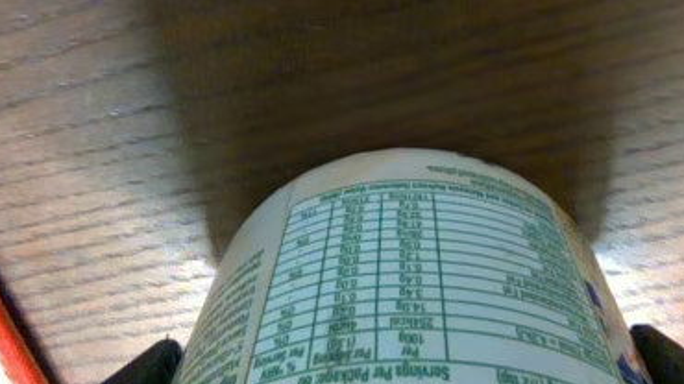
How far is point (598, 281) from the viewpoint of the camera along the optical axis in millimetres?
88

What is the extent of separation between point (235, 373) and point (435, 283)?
2.5 cm

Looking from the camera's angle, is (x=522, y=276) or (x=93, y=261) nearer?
(x=522, y=276)

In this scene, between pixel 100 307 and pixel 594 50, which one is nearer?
pixel 594 50

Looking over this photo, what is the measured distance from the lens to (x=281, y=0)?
0.085 meters

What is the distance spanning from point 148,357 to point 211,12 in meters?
0.050

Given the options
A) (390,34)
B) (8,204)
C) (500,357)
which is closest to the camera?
(500,357)

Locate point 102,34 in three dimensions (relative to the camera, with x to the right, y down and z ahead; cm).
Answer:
(-3.5, -2.3, 8.9)

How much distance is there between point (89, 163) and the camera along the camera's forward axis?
10.2cm

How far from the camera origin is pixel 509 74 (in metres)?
0.087

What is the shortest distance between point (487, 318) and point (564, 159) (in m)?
0.038

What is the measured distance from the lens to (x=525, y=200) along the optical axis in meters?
0.090

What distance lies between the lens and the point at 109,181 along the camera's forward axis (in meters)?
0.103

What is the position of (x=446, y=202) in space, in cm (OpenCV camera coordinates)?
(1.5, 0.1, 8.4)

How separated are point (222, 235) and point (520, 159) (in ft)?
0.173

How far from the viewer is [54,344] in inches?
4.97

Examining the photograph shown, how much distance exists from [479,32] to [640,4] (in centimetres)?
2.2

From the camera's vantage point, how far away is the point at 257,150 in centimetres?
9.8

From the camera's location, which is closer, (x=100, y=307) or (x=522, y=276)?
(x=522, y=276)

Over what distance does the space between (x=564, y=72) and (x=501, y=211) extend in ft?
0.075

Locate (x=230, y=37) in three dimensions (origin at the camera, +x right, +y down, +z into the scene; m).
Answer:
(-0.016, -0.023, 0.089)

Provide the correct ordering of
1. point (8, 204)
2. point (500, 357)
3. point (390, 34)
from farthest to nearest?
1. point (8, 204)
2. point (390, 34)
3. point (500, 357)

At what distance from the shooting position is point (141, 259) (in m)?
0.112
